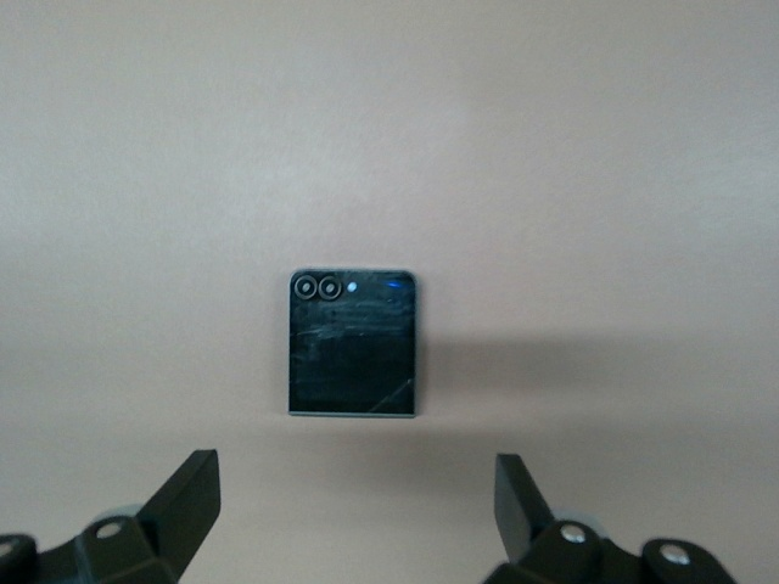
Is the small square black flip phone's width bigger than 5 centimetres? Return a boolean. -> True
Give the depth of the small square black flip phone relative to the camera. (Unit: centimetres) -> 26.5 centimetres or so.
